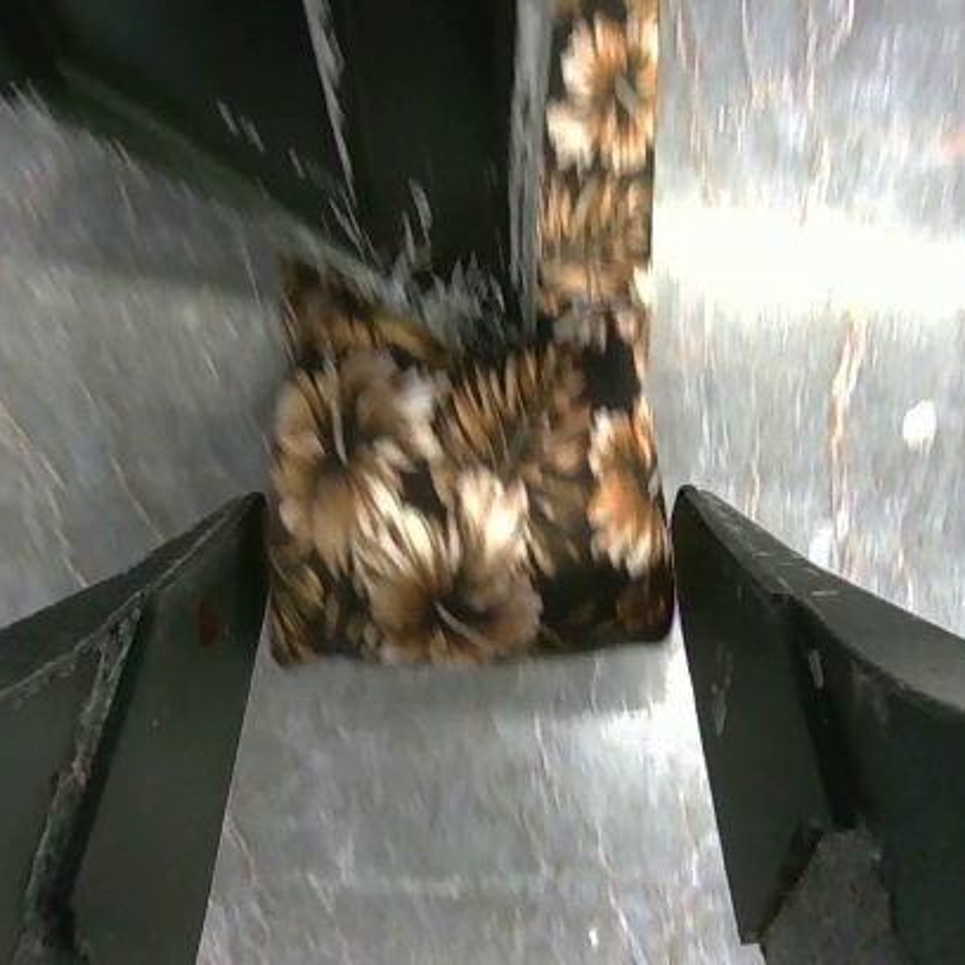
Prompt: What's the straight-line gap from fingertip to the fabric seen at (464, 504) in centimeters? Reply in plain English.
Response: From the fingertips, the distance to the fabric seen at (464, 504) comes to 2.2 centimeters.

